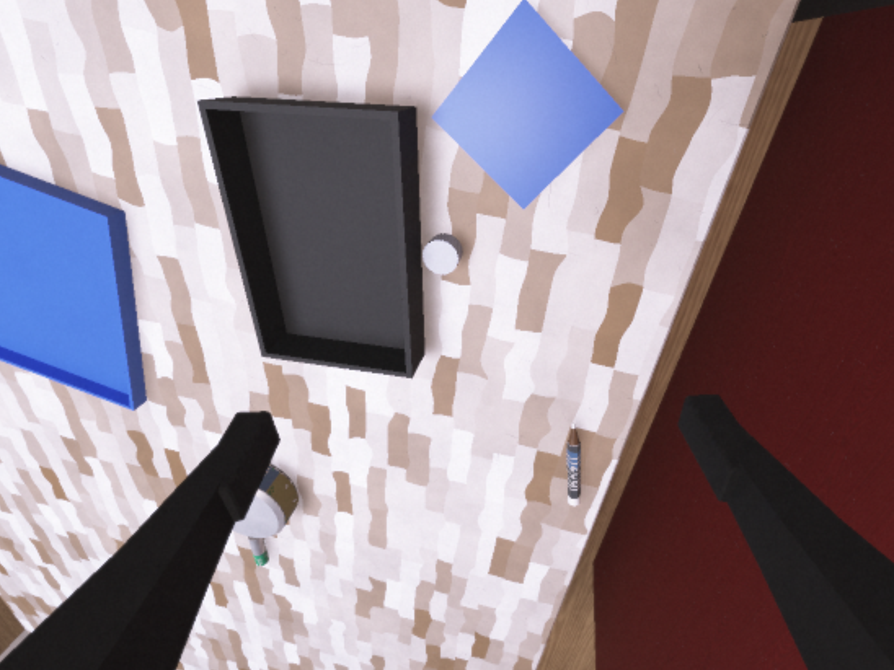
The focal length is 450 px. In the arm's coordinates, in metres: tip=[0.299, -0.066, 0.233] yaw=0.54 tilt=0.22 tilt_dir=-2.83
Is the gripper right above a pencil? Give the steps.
Pencil: at (573, 468)
Where the gripper would land: (539, 199)
Error right in the image ≈ 0.036 m
Error up in the image ≈ -0.216 m
Image right, in the arm's axes = (cos(yaw), sin(yaw)) = (cos(0.54), sin(0.54)) = (0.858, 0.514)
Image up, in the arm's axes = (-sin(yaw), cos(yaw)) = (-0.514, 0.858)
Move = error right * image right + error up * image up = 0.036 * (0.858, 0.514) + (-0.216) * (-0.514, 0.858) = (0.142, -0.167) m
Target = tip + move = (0.299, -0.066) + (0.142, -0.167) = (0.441, -0.233) m
Length of the move = sqrt(0.142^2 + (-0.167)^2) = 0.219 m
Lined up (within 0.02 m)? 0.219 >= 0.02, so no
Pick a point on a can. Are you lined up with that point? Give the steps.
Can: at (269, 506)
Where the gripper would land: (539, 199)
Error right in the image ≈ -0.243 m
Error up in the image ≈ -0.289 m
Image right, in the arm's axes = (cos(yaw), sin(yaw)) = (cos(0.54), sin(0.54)) = (0.858, 0.514)
Image up, in the arm's axes = (-sin(yaw), cos(yaw)) = (-0.514, 0.858)
Move = error right * image right + error up * image up = -0.243 * (0.858, 0.514) + (-0.289) * (-0.514, 0.858) = (-0.060, -0.373) m
Target = tip + move = (0.299, -0.066) + (-0.060, -0.373) = (0.239, -0.439) m
Length of the move = sqrt((-0.060)^2 + (-0.373)^2) = 0.378 m
Lined up (within 0.02 m)? 0.378 >= 0.02, so no
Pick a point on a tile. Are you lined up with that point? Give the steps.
Tile: at (526, 106)
Where the gripper would land: (539, 199)
Error right in the image ≈ -0.009 m
Error up in the image ≈ 0.052 m
Image right, in the arm's axes = (cos(yaw), sin(yaw)) = (cos(0.54), sin(0.54)) = (0.858, 0.514)
Image up, in the arm's axes = (-sin(yaw), cos(yaw)) = (-0.514, 0.858)
Move = error right * image right + error up * image up = -0.009 * (0.858, 0.514) + 0.052 * (-0.514, 0.858) = (-0.034, 0.040) m
Target = tip + move = (0.299, -0.066) + (-0.034, 0.040) = (0.265, -0.026) m
Length of the move = sqrt((-0.034)^2 + 0.040^2) = 0.052 m
Lined up (within 0.02 m)? 0.052 >= 0.02, so no
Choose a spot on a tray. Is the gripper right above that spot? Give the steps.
Tray: at (325, 227)
Where the gripper would land: (539, 199)
Error right in the image ≈ -0.146 m
Error up in the image ≈ -0.021 m
Image right, in the arm's axes = (cos(yaw), sin(yaw)) = (cos(0.54), sin(0.54)) = (0.858, 0.514)
Image up, in the arm's axes = (-sin(yaw), cos(yaw)) = (-0.514, 0.858)
Move = error right * image right + error up * image up = -0.146 * (0.858, 0.514) + (-0.021) * (-0.514, 0.858) = (-0.114, -0.093) m
Target = tip + move = (0.299, -0.066) + (-0.114, -0.093) = (0.185, -0.159) m
Length of the move = sqrt((-0.114)^2 + (-0.093)^2) = 0.147 m
Lined up (within 0.02 m)? 0.147 >= 0.02, so no
